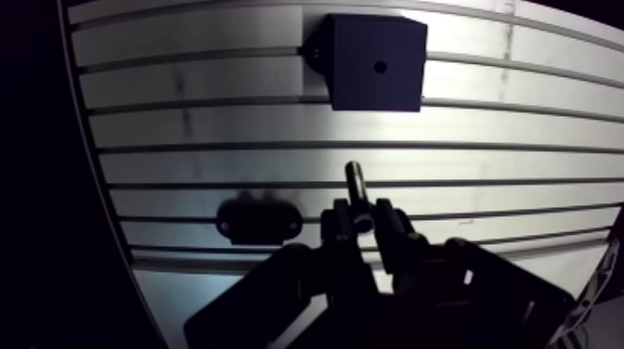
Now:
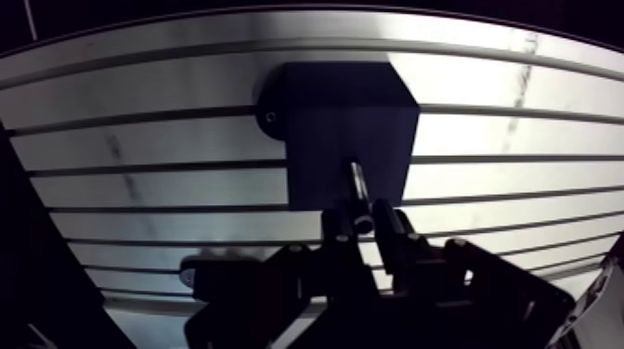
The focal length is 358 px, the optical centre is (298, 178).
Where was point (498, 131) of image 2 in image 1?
[493, 80]
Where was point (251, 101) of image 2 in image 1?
[300, 43]
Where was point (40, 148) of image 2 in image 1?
[108, 84]
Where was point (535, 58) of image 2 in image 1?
[514, 18]
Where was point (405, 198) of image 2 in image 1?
[421, 139]
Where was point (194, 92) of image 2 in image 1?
[256, 34]
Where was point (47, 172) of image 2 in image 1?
[108, 109]
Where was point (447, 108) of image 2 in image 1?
[449, 58]
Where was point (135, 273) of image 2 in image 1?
[171, 223]
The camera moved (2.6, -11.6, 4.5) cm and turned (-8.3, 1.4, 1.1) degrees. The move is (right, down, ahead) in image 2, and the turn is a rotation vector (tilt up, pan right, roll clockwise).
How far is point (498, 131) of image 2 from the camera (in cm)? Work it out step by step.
In image 1: (493, 80)
Lens distortion: too large to triangulate
Depth by eye ≈ 27.4 cm
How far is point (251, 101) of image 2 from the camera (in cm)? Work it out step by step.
In image 1: (300, 43)
Lens distortion: too large to triangulate
Depth by eye ≈ 25.5 cm
